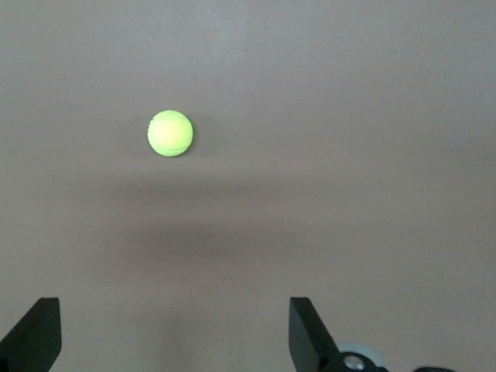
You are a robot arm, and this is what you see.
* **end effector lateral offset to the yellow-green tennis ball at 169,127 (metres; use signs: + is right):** -0.034
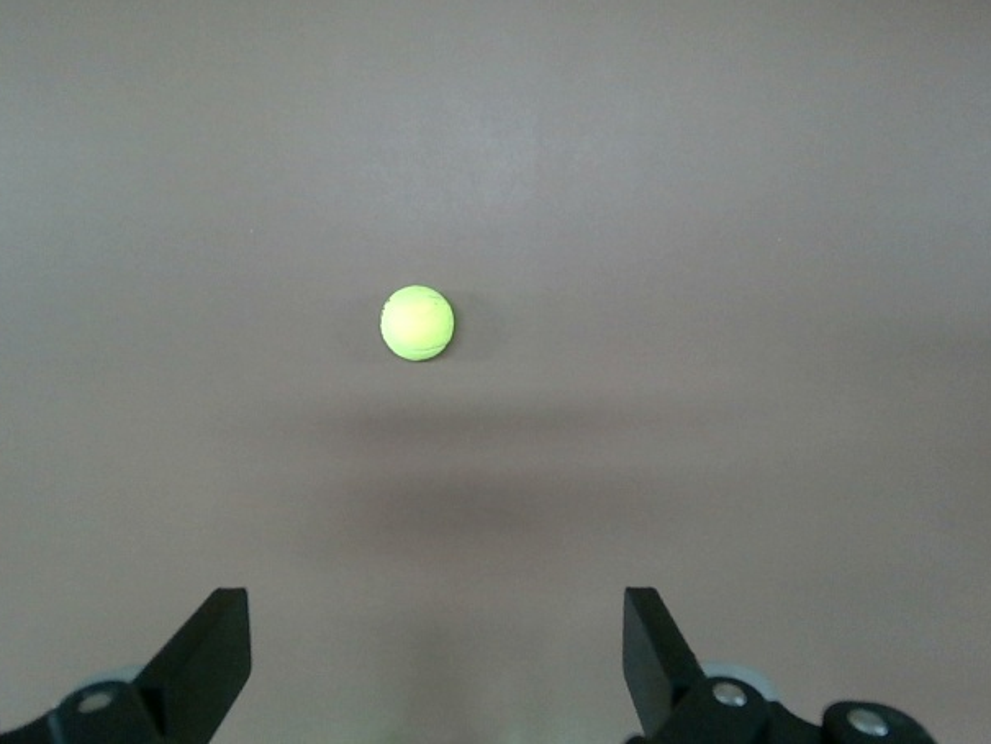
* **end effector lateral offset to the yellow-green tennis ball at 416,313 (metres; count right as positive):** -0.044
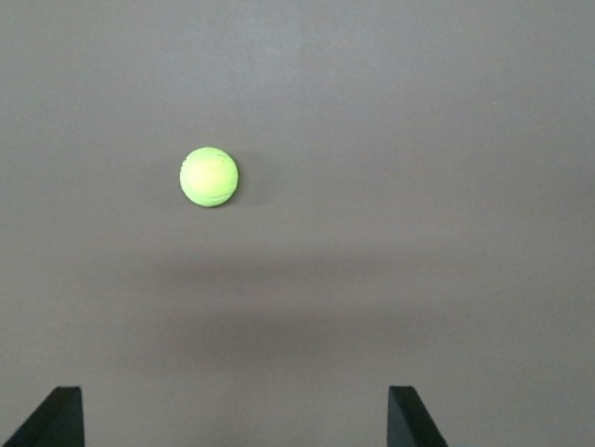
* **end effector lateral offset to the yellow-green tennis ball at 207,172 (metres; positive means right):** -0.059
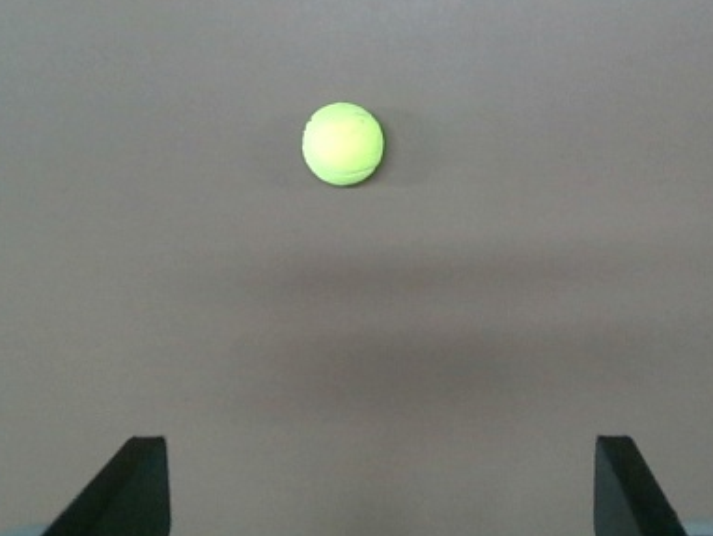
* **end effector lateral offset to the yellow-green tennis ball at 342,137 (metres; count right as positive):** -0.059
